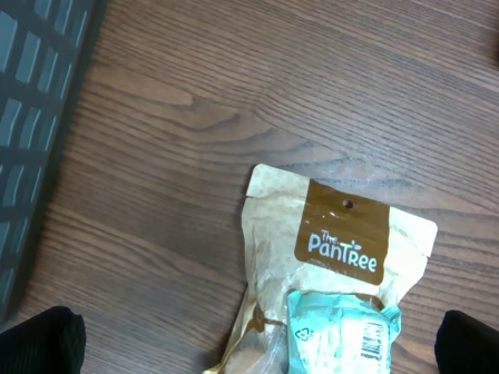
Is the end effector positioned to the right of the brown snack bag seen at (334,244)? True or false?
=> false
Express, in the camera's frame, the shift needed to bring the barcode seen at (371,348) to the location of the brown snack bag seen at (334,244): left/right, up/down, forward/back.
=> left 0.019 meters, up 0.066 meters and forward 0.023 meters
